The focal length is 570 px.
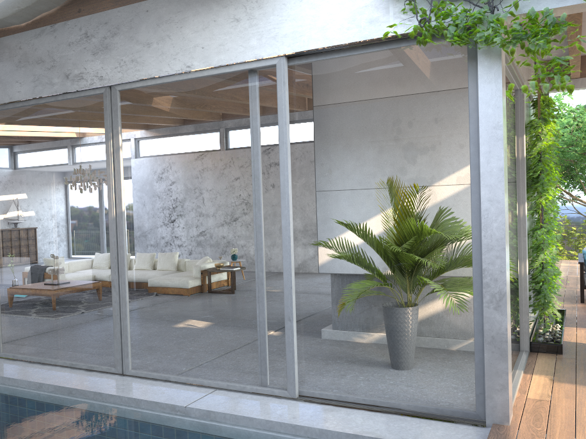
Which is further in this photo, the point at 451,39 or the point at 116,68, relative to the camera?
the point at 116,68

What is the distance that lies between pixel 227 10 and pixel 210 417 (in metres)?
3.27

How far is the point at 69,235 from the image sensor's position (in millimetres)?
5604

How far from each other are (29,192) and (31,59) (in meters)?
1.35

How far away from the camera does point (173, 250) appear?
5034 millimetres

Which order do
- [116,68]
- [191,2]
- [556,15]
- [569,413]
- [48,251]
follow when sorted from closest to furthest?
1. [556,15]
2. [569,413]
3. [191,2]
4. [116,68]
5. [48,251]

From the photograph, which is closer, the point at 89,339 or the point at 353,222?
the point at 353,222

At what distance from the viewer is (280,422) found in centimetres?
407

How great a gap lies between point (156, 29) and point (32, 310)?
3.17 metres

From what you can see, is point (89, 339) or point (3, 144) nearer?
point (89, 339)

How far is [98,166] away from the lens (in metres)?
5.40

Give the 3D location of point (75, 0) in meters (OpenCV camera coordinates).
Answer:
(-2.10, -2.11, 5.46)

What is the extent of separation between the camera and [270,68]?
4538 millimetres

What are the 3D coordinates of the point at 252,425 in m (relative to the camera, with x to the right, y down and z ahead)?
(-0.30, 1.52, 4.17)

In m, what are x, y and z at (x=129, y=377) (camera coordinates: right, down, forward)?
(-1.53, 1.48, 5.26)

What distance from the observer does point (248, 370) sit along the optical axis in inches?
186

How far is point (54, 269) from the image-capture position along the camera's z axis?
18.8ft

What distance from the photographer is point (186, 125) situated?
4.92 metres

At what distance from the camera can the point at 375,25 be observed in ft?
13.5

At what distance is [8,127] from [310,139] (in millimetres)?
3484

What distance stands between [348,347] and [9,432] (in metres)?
2.61

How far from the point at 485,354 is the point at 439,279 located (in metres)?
0.59

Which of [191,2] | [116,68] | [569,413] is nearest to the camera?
[569,413]
